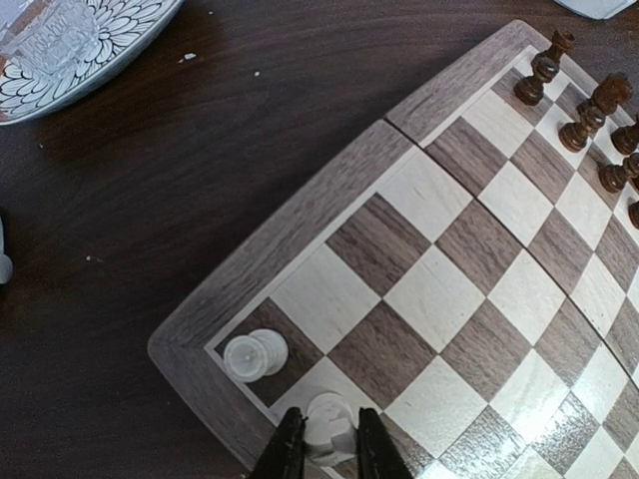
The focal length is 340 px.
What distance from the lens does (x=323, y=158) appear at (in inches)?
6.48

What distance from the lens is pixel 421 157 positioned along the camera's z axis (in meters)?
0.136

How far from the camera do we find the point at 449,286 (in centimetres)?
12.4

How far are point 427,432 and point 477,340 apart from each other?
4.0cm

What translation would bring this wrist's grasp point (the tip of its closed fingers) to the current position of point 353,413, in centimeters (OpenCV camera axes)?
(0.8, 0.7, 2.0)

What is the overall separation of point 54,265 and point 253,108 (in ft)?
0.494

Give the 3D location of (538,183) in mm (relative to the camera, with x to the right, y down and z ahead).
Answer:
(98, -31, 134)

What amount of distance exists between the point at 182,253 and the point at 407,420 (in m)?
0.126

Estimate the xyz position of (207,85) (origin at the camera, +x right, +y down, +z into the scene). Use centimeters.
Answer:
(-7.4, -9.9, 17.9)

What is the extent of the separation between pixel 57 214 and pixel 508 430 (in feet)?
0.869

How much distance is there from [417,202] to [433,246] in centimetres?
1.9

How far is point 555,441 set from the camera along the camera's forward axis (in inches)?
4.21

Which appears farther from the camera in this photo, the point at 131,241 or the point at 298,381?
the point at 131,241

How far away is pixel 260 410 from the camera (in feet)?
0.376

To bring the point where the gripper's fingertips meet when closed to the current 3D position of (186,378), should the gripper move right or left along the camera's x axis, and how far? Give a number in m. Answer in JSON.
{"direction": "left", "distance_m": 0.057}

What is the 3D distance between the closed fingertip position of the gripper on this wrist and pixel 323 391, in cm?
2.3

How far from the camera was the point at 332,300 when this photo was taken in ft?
0.405

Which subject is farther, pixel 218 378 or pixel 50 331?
pixel 50 331

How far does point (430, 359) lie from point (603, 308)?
0.091 m

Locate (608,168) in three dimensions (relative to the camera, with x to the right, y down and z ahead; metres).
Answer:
(0.144, -0.042, 0.129)

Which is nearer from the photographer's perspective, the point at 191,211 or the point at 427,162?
the point at 427,162

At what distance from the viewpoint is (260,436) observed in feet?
0.368

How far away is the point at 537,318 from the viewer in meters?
0.120

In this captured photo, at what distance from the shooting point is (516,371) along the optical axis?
0.115m

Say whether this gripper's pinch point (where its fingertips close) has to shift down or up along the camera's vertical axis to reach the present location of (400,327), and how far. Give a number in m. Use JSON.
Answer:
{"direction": "up", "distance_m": 0.024}
